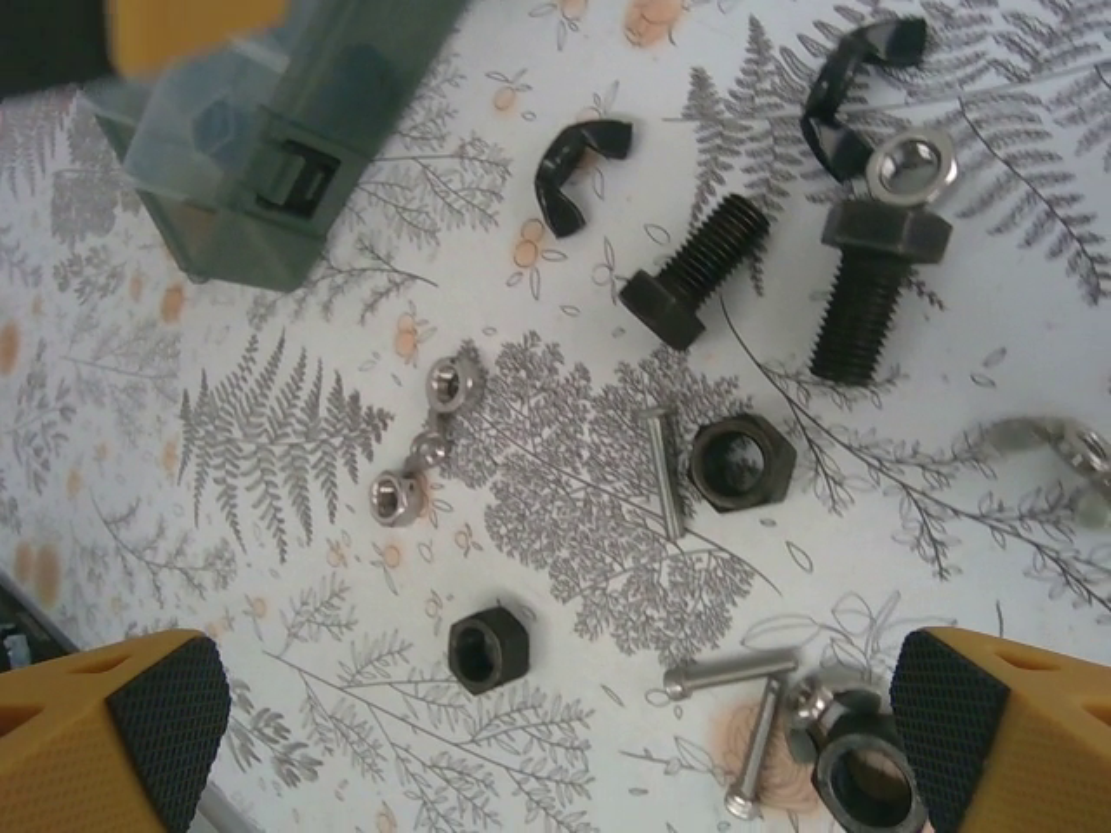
1. If each object's y is its pixel distance from the top edge of the image, which is nearer zero, the slim silver screw at (653,420) or the dark hex nut at (488,642)? Return JSON.
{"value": "the slim silver screw"}
2. If the photo is revealed on screen with an upward wipe, which of the slim silver screw at (653,420) or the dark hex nut at (488,642) shows up first? Return JSON.
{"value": "the dark hex nut"}
